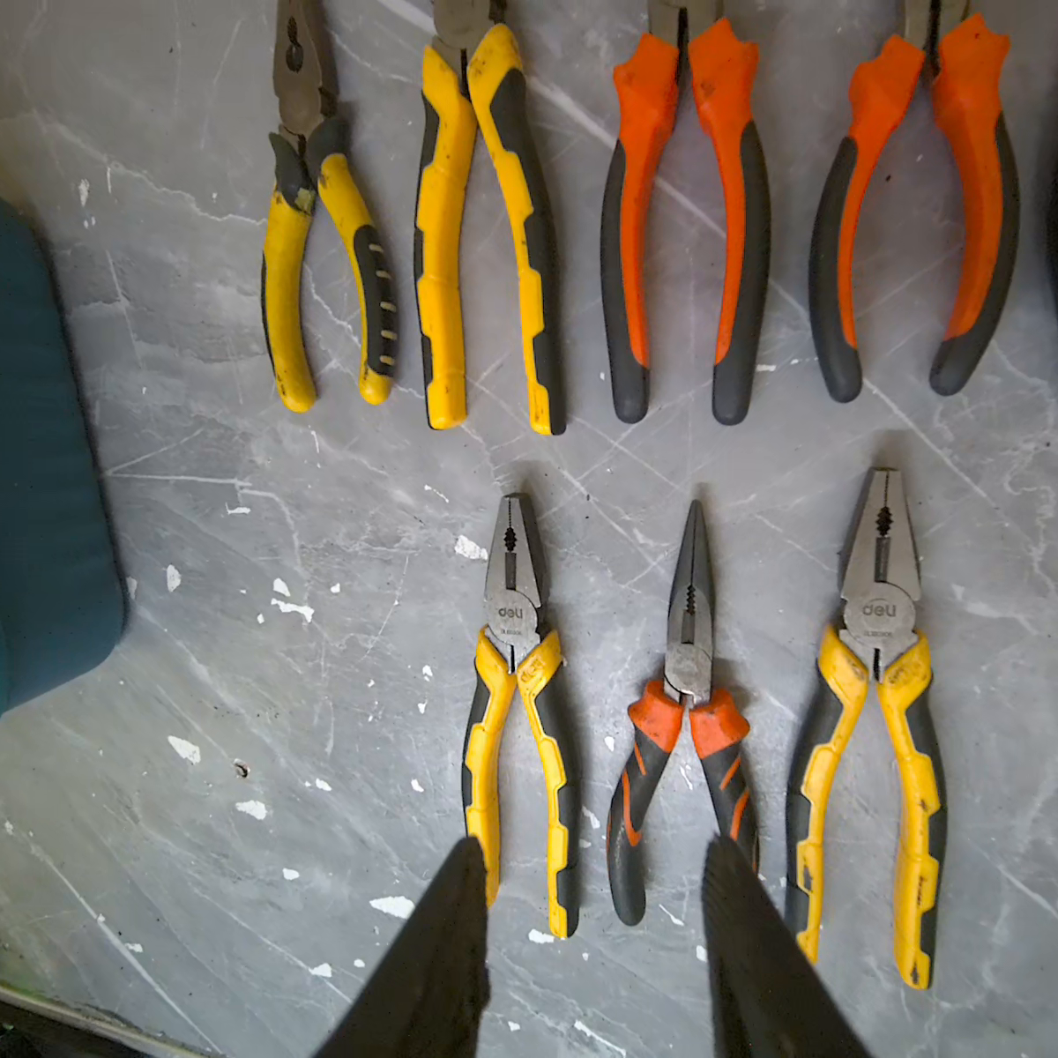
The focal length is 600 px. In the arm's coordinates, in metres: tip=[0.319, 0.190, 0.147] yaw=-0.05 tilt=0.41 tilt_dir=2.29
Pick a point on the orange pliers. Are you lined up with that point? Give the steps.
Orange pliers: pixel (708, 46)
Going straight down, the gripper lands at: (689, 619)
Offset right in the image: about 0.001 m
Offset up in the image: about 0.168 m
Image right, in the arm's axes = (cos(yaw), sin(yaw)) = (cos(-0.05), sin(-0.05)) = (0.999, -0.050)
Image up, in the arm's axes = (-sin(yaw), cos(yaw)) = (0.050, 0.999)
Move = offset right * image right + offset up * image up = 0.001 * (0.999, -0.050) + 0.168 * (0.050, 0.999) = (0.009, 0.168) m
Goal = tip + move = (0.319, 0.190) + (0.009, 0.168) = (0.328, 0.358) m
Distance to move = sqrt(0.009^2 + 0.168^2) = 0.168 m
Lined up (within 0.02 m)? 0.168 >= 0.02, so no
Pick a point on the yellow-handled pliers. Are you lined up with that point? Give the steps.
Yellow-handled pliers: pixel (314, 174)
Going straight down, the gripper lands at: (689, 619)
Offset right in the image: about -0.146 m
Offset up in the image: about 0.152 m
Image right, in the arm's axes = (cos(yaw), sin(yaw)) = (cos(-0.05), sin(-0.05)) = (0.999, -0.050)
Image up, in the arm's axes = (-sin(yaw), cos(yaw)) = (0.050, 0.999)
Move = offset right * image right + offset up * image up = -0.146 * (0.999, -0.050) + 0.152 * (0.050, 0.999) = (-0.138, 0.159) m
Goal = tip + move = (0.319, 0.190) + (-0.138, 0.159) = (0.181, 0.349) m
Distance to move = sqrt((-0.138)^2 + 0.159^2) = 0.211 m
Lined up (within 0.02 m)? 0.211 >= 0.02, so no
